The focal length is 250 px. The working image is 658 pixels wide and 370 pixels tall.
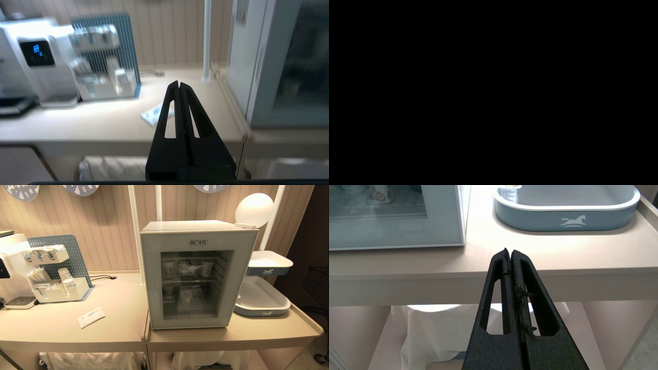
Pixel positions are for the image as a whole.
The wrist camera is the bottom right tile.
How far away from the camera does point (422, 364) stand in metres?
0.83

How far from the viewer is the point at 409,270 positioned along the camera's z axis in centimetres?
47.4

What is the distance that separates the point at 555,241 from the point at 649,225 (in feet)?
0.76

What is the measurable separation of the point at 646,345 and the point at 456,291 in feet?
4.15

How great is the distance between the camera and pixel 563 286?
50.2cm

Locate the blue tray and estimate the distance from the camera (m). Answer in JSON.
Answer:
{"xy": [569, 215], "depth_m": 0.538}

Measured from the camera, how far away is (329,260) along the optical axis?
502 mm

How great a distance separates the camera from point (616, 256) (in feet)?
1.64

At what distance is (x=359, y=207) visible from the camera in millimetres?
452

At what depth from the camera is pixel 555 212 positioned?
53.3cm

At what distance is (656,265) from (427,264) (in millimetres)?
440

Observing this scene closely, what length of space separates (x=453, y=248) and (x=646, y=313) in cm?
48.9

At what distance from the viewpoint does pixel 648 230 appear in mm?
562

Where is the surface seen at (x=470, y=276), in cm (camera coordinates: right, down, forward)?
(-4.3, -0.2, 47.5)

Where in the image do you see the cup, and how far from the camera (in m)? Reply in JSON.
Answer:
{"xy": [509, 188], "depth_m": 0.597}

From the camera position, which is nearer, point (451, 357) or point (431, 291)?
point (431, 291)

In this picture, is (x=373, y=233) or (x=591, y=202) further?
(x=591, y=202)

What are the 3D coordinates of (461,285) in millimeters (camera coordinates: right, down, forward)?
(-62, 16, 493)

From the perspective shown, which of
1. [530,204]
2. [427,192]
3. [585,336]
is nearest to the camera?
[427,192]
